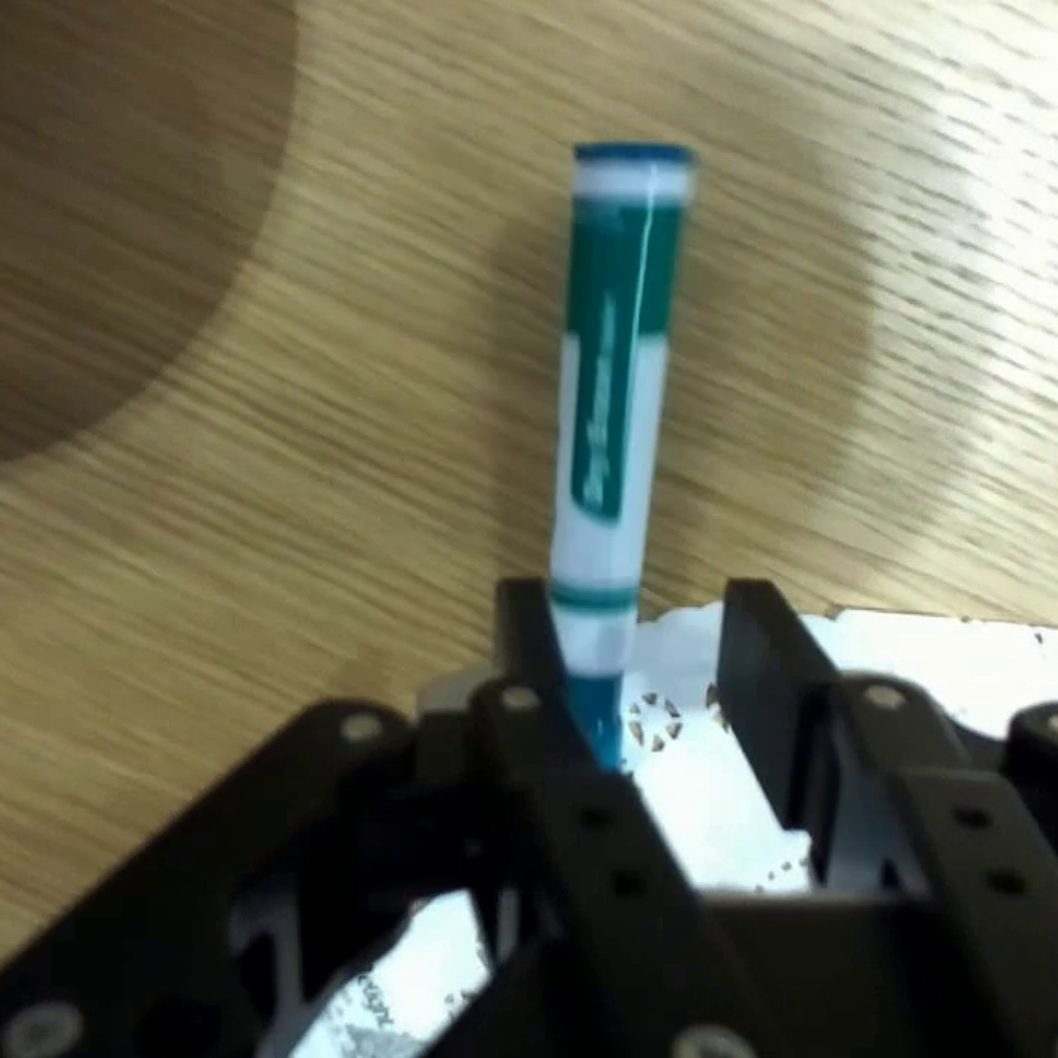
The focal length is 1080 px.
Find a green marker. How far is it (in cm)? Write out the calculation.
Position in the image: (634, 181)
Edges: (559, 451), (655, 457)
Size in the image = √((655 − 559)² + (457 − 451)²) = 96 px
Physical size ≈ 1.7 cm
Distance from the camera = focal length × physical size ÷ size in the image = 1080 × 1.7 ÷ 96 = 19.1 cm
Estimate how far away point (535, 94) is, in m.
0.205
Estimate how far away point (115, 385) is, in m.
0.226
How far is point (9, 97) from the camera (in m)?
0.214
